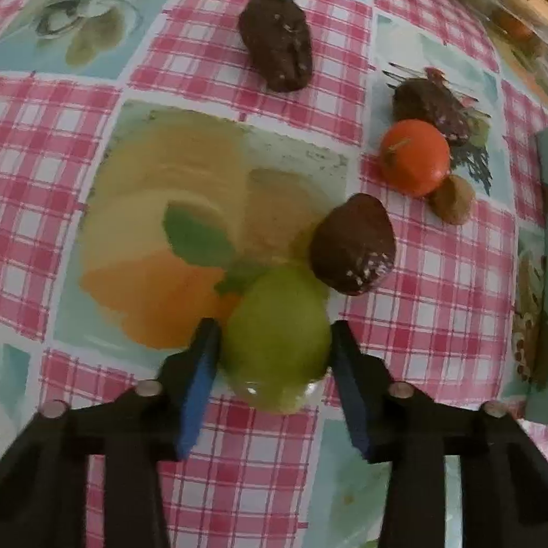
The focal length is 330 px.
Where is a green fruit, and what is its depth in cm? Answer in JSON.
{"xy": [275, 343], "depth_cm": 10.3}
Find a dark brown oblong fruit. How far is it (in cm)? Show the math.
Location: (352, 247)
Opposite edges: (325, 216), (385, 276)
Size in pixels = √((385 − 325)² + (276 − 216)²) = 85 px
Actual size ≈ 3.1 cm
Distance from the camera = focal length × actual size / size in pixels = 330 × 3.1 / 85 = 12.0 cm
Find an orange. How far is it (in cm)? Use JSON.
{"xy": [414, 151], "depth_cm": 12.8}
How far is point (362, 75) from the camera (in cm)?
16.5
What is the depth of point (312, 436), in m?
0.124
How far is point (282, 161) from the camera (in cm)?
14.5
